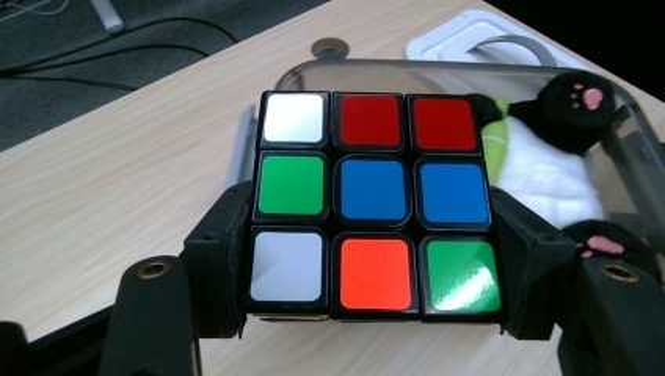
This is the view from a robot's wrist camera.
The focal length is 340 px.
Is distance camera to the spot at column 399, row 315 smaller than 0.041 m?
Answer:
no
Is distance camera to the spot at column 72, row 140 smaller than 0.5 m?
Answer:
yes
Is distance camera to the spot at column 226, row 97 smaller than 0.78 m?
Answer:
yes
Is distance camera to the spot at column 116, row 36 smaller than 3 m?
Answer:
yes
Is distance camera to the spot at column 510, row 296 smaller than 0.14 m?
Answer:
yes
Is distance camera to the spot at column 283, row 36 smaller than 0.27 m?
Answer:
no
